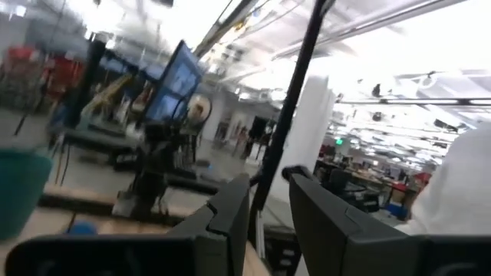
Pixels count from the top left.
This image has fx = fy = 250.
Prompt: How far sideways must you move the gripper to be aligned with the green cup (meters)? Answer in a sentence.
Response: The off-center distance of the green cup from the gripper centerline is 0.283 m left.

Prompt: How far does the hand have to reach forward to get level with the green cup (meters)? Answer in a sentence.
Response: The forward distance from the fingertips along the gripper's pointing direction to the green cup is 0.175 m.

